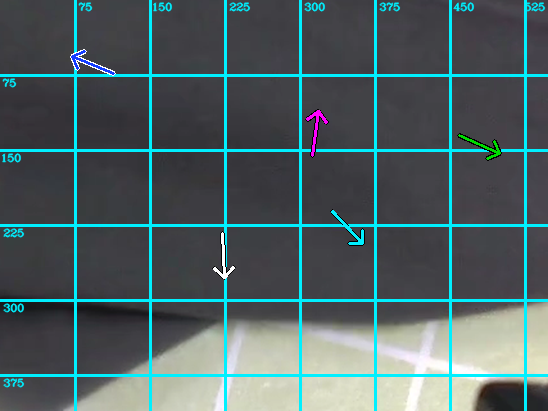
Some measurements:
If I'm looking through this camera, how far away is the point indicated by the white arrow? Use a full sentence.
The distance from the camera to the point indicated by the white arrow is 30.4 centimetres.

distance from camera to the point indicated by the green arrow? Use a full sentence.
The point indicated by the green arrow appears at a camera distance of 31.3 centimetres.

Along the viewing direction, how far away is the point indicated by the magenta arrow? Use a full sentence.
In this image, the depth of the point indicated by the magenta arrow is roughly 30.8 centimetres.

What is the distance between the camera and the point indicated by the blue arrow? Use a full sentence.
The camera is separated from the point indicated by the blue arrow by 30.1 centimetres.

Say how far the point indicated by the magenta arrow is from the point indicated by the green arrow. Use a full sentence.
Taking depth into account, the point indicated by the magenta arrow and the point indicated by the green arrow are 4.8 centimetres apart.

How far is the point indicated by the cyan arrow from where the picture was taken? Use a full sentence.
The point indicated by the cyan arrow lies at roughly 30.9 centimetres from the camera.

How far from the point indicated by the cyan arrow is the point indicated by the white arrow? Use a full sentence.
The real-world distance between the point indicated by the white arrow and the point indicated by the cyan arrow is approximately 3.7 centimetres.

